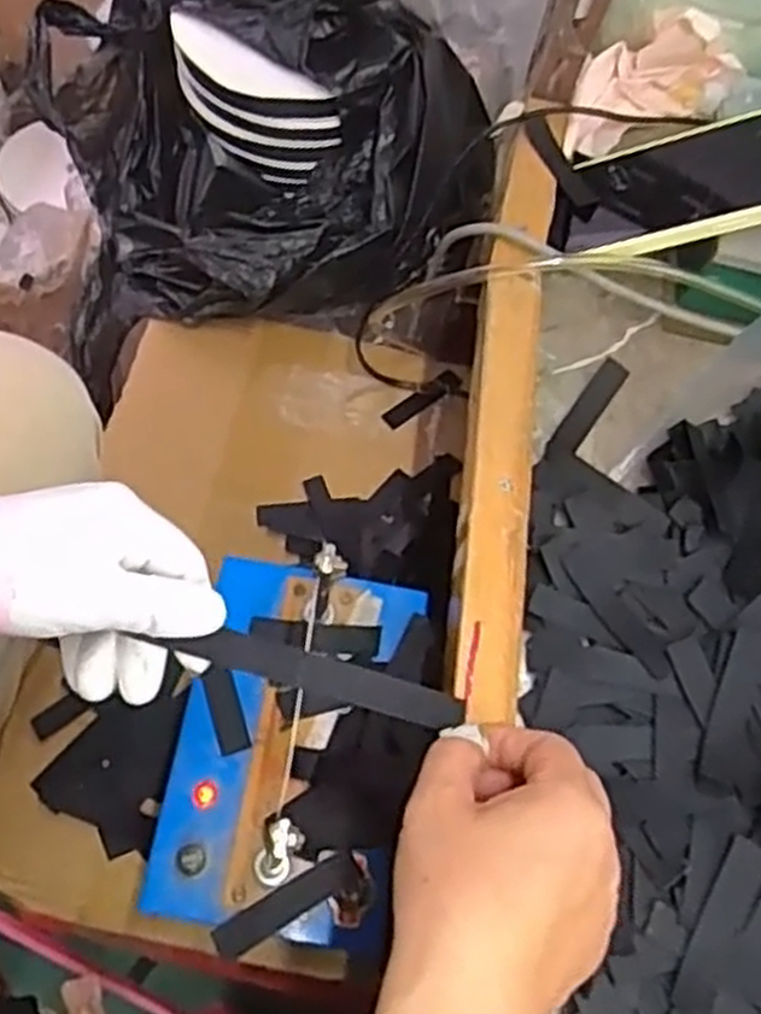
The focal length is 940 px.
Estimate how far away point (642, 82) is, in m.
0.569
